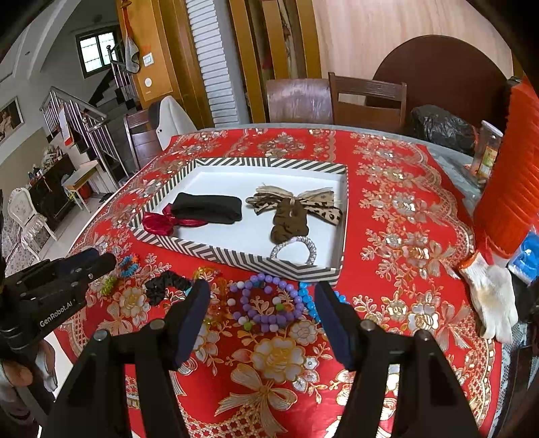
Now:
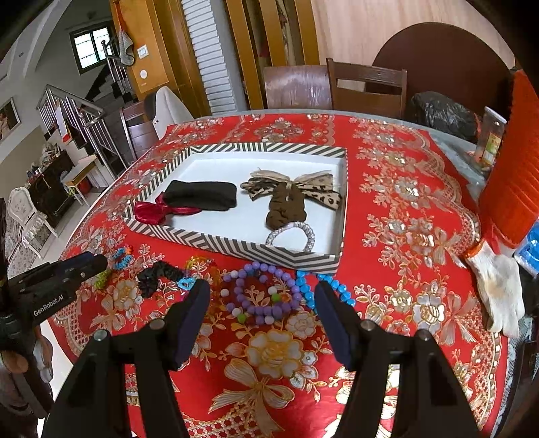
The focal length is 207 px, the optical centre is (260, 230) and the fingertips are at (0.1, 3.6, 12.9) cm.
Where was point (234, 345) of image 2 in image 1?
[240, 351]
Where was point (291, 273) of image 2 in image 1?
[294, 284]
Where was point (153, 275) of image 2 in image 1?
[162, 284]
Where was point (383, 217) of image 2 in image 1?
[381, 232]
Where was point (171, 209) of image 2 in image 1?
[178, 221]
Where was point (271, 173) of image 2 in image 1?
[275, 188]
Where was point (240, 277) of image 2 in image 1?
[246, 288]
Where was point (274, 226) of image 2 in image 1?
[278, 240]
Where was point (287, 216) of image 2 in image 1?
[290, 231]
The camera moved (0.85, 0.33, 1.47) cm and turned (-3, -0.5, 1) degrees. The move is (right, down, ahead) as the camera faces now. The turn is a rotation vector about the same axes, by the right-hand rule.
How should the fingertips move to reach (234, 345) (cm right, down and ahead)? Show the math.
Same point in image 1: (240, 351)
Lens distortion: too large to triangulate
Estimated depth ≈ 17.9 cm
Right of the camera ≈ -2.5 cm
Down from the camera ≈ 11.3 cm
From the fingertips = (right, down, depth) - fingertips = (-2.5, 11.3, 17.9) - (0.1, 3.6, 12.9) = (-2.6, 7.7, 5.0) cm
Would closing now pinch that exact spot? no
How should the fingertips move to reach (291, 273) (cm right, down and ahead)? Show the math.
Same point in image 1: (294, 284)
Lens distortion: small
Without the rotation = (294, 284) rotated by (3, 0.5, -1) degrees = (296, 272)
Disparity in x = 296 - 291 = 5 px, too small to triangulate
Estimated depth ≈ 21.8 cm
Right of the camera ≈ 3.4 cm
Down from the camera ≈ 4.6 cm
From the fingertips = (right, down, depth) - fingertips = (3.4, 4.6, 21.8) - (0.1, 3.6, 12.9) = (3.3, 1.0, 8.9) cm
Would closing now pinch that exact spot? no
